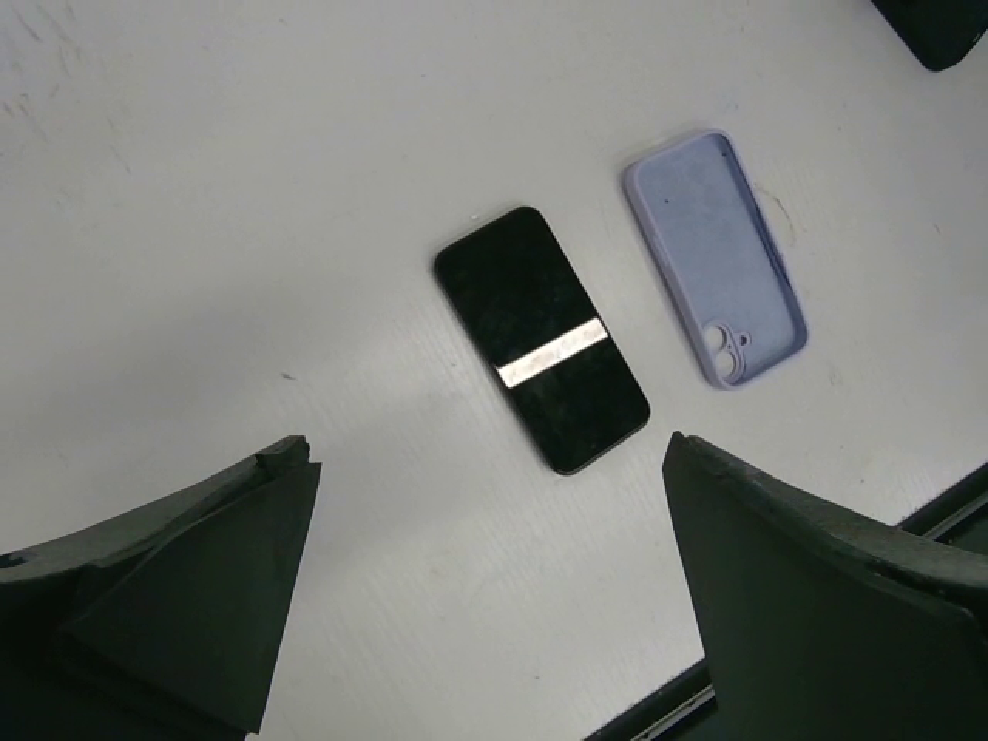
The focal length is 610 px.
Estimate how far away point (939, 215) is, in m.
0.415
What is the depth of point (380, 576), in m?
0.332
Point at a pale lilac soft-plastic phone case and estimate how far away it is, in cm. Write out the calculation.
Position in the image: (690, 196)
Edge pixels: (670, 147), (765, 370)
Span in pixels = √((765 - 670)² + (370 - 147)²) = 242 px
Real span ≈ 15.1 cm
Depth = focal length × real span / span in pixels = 610 × 15.1 / 242 = 38.1 cm
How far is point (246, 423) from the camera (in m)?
0.316
